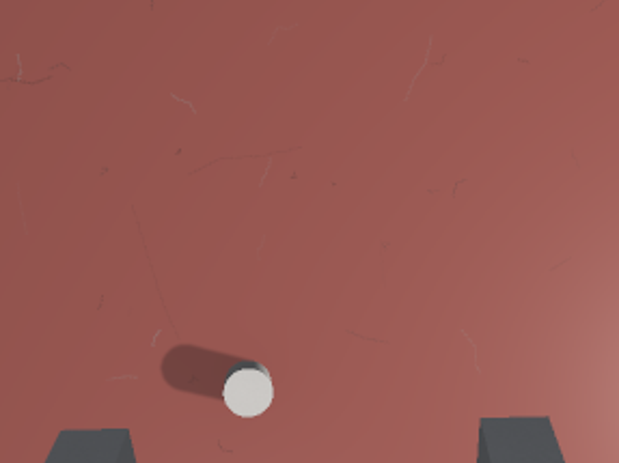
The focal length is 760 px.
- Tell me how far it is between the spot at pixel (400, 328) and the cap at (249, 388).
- 0.062 m
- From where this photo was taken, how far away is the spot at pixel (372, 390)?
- 0.279 m
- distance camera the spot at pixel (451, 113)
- 0.282 m
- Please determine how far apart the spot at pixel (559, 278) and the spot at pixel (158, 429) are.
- 0.160 m
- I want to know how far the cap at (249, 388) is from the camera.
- 0.257 m
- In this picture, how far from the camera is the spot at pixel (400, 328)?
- 0.280 m
